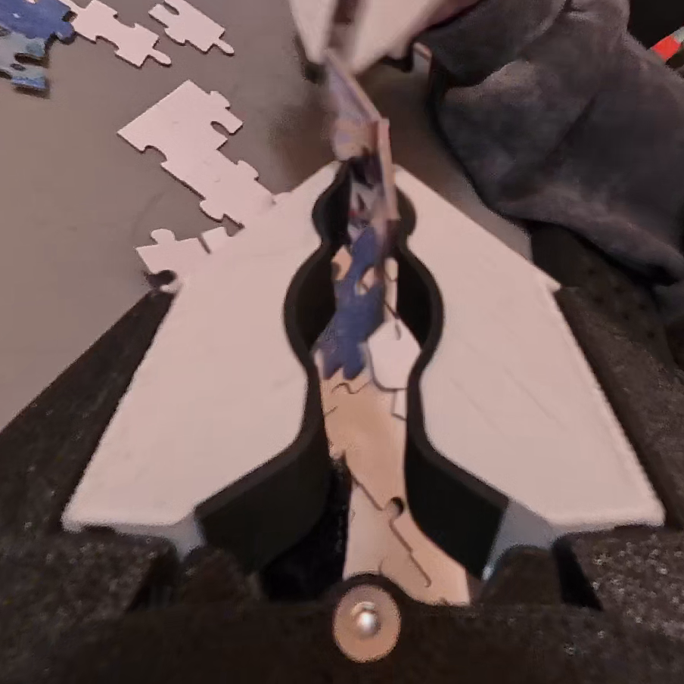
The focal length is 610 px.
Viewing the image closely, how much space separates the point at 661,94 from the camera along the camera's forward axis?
0.336 meters

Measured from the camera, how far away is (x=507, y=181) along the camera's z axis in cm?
35.6

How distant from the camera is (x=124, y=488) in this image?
7.2cm

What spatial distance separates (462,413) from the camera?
0.077m

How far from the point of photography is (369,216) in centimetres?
12.3

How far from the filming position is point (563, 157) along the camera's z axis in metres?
0.357

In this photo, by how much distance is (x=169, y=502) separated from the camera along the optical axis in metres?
0.070

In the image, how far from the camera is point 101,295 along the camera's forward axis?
0.670 feet
